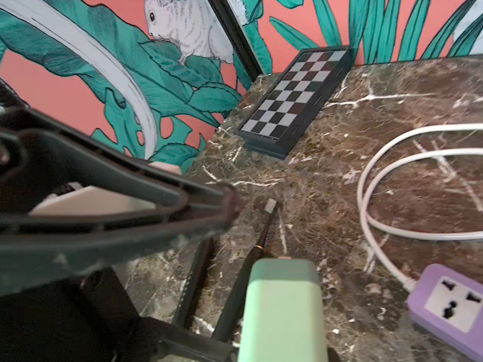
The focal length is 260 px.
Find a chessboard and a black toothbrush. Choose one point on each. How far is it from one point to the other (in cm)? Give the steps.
Chessboard: at (286, 112), depth ≈ 47.4 cm
Black toothbrush: at (232, 310), depth ≈ 32.2 cm
Offset in the image plane ≈ 29.7 cm
Depth offset = 47.4 - 32.2 = 15.2 cm
Total distance = √(offset in the image plane² + depth offset²) = √(29.7² + 15.2²) = 33.4 cm
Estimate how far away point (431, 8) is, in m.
0.408
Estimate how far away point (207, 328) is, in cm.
35.0
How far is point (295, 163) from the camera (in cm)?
44.6
